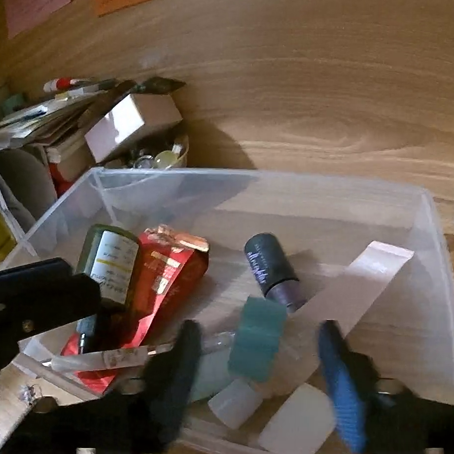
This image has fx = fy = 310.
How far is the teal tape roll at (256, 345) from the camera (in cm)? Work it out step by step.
Actual size ≈ 2.1 cm
Opposite edges: (236, 333), (278, 345)
Size in the image = √((278 − 236)² + (345 − 333)²) = 44 px
Depth = focal length × actual size / size in the image = 310 × 2.1 / 44 = 14.8 cm
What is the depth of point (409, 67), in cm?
19.9
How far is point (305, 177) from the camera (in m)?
0.185
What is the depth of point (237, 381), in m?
0.156
